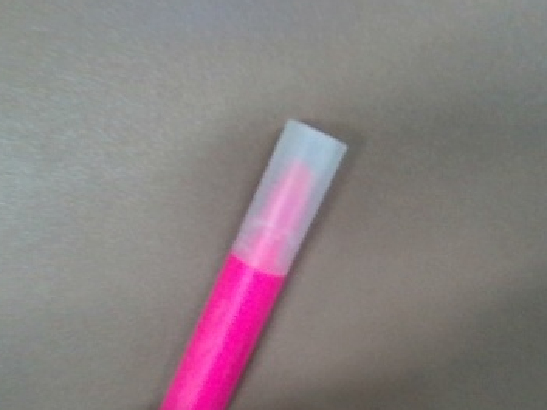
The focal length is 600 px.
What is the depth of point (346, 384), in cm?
16.5
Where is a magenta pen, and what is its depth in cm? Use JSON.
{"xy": [307, 155], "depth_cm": 14.4}
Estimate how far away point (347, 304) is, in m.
0.16
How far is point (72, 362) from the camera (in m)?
0.17
